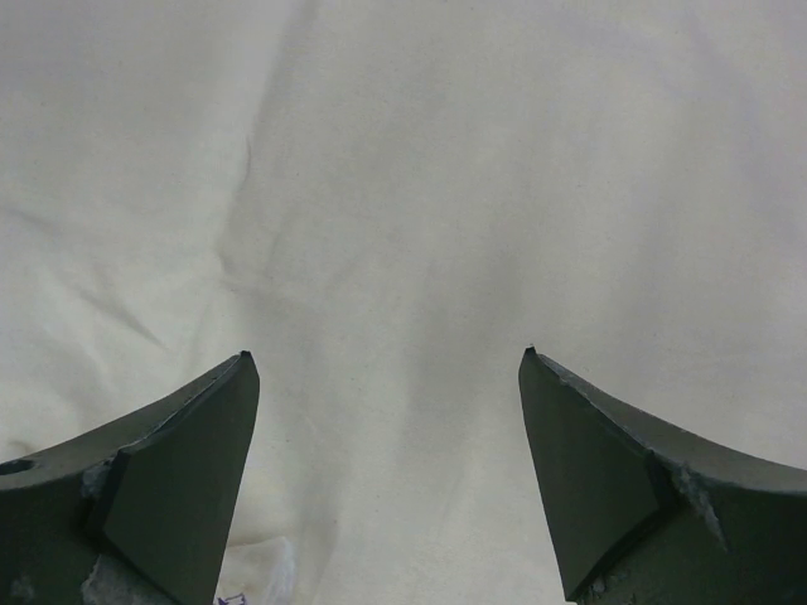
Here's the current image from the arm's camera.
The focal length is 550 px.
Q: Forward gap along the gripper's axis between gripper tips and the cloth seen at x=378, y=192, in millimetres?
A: 118 millimetres
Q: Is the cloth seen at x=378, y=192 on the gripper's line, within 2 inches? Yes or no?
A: yes
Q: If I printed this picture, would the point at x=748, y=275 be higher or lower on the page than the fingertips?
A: higher
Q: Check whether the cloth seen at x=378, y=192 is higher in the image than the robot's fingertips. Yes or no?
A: yes
